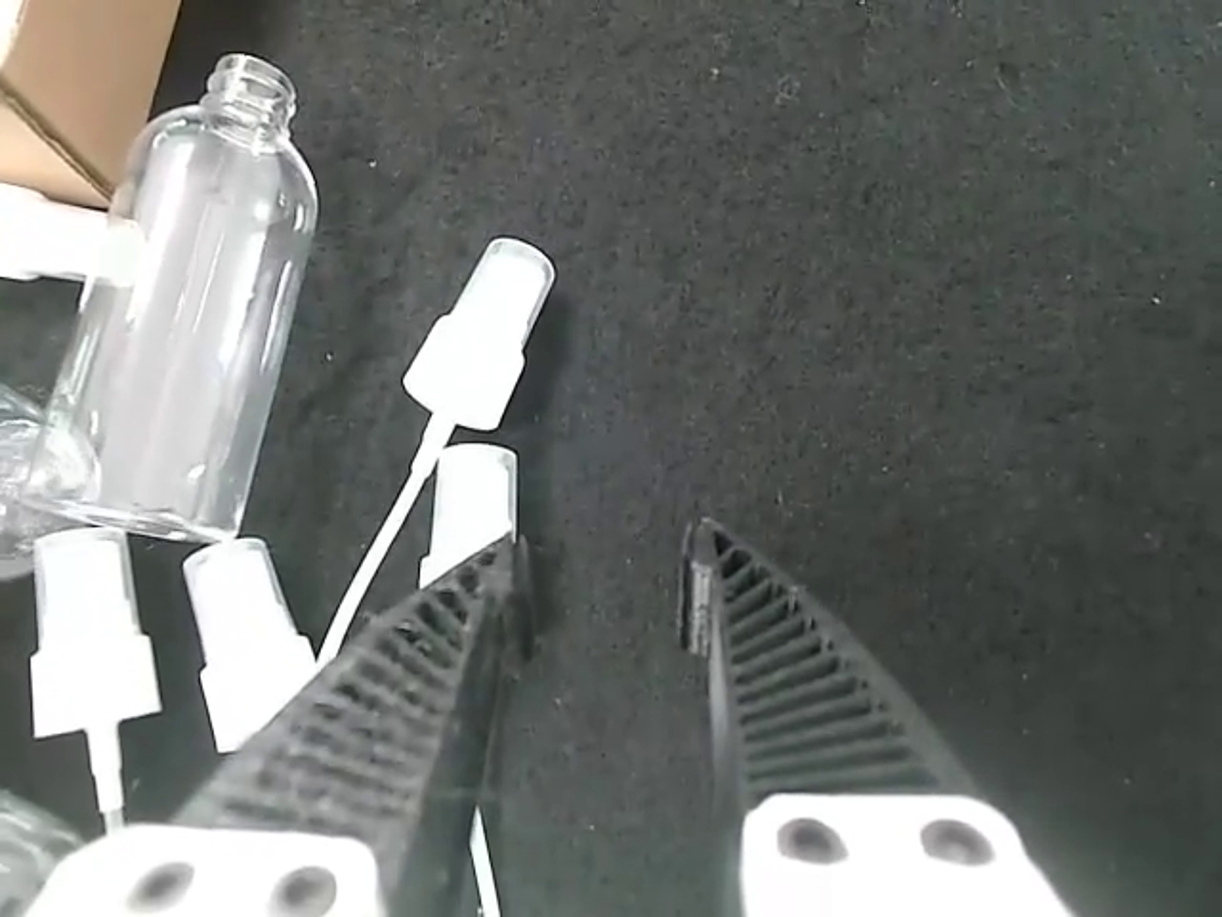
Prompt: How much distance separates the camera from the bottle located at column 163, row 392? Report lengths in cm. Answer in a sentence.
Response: From where the picture was taken, the bottle located at column 163, row 392 is about 17.5 cm away.

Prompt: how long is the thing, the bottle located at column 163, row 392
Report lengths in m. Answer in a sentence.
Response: The span of the bottle located at column 163, row 392 along its longest direction is 0.105 m.

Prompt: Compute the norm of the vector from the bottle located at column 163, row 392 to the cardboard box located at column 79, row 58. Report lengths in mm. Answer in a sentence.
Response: The direct distance between the bottle located at column 163, row 392 and the cardboard box located at column 79, row 58 works out to 77 mm.

